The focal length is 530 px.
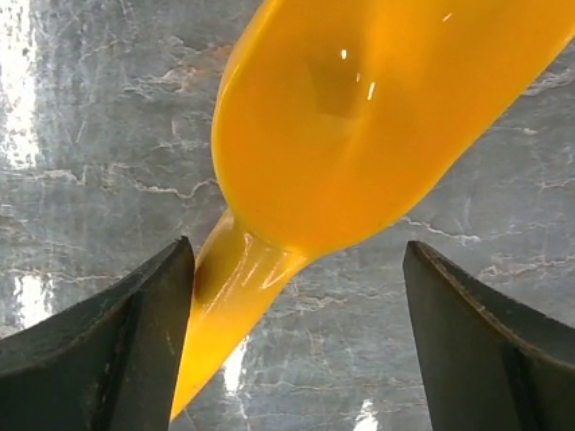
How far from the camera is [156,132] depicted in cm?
16.2

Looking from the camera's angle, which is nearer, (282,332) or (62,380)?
(62,380)

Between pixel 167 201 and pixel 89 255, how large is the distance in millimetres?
36

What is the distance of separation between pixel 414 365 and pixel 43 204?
15.3cm

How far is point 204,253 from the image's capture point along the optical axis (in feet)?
0.500

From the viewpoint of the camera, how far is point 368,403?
0.229 metres

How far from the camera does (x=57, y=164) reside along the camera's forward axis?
0.167 meters

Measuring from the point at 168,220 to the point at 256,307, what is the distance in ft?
0.161

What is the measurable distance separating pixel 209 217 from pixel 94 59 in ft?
0.200

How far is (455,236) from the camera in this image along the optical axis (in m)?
0.186

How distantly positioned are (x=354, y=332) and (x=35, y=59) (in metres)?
0.145

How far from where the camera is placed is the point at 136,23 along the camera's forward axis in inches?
5.73

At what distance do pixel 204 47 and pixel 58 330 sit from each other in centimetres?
9.1

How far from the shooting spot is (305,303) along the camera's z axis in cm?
19.9

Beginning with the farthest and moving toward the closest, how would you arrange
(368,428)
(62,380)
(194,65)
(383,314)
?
(368,428), (383,314), (194,65), (62,380)

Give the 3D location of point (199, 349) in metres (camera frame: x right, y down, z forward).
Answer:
(-0.025, 0.039, 0.158)

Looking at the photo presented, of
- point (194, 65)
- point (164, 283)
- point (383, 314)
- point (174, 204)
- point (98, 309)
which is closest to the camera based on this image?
point (98, 309)

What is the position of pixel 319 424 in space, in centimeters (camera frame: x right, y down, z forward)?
(1.4, 9.1, 23.5)

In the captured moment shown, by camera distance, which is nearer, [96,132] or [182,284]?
[182,284]

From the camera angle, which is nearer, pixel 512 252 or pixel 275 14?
pixel 275 14

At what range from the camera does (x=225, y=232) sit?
143mm

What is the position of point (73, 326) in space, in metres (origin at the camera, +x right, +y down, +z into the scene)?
(-0.036, 0.019, 0.091)

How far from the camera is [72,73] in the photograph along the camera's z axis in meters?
0.152
